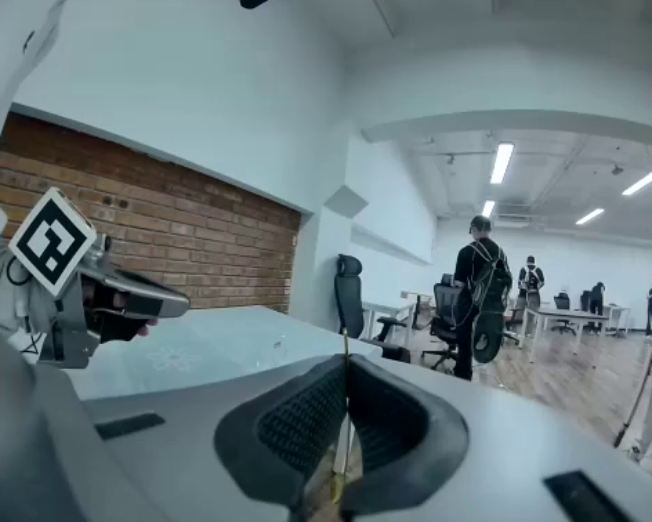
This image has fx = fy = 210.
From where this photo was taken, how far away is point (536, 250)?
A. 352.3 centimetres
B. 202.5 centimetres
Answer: A.
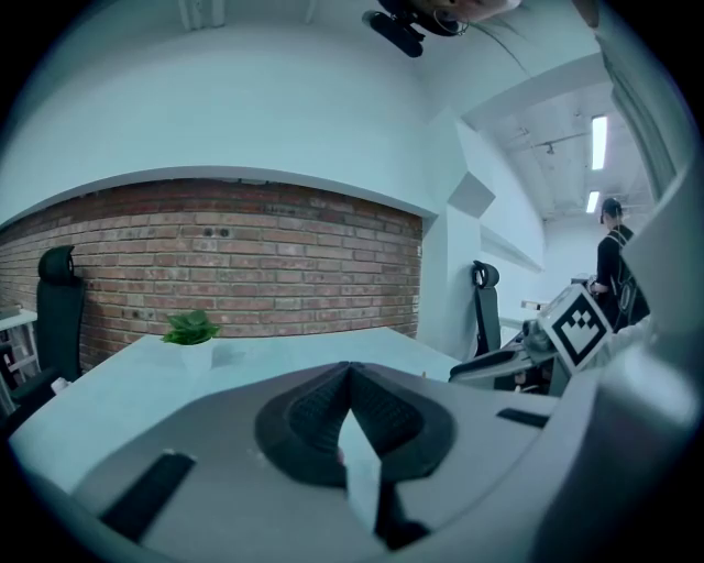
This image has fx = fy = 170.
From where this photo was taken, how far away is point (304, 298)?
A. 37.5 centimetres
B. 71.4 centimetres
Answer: B.
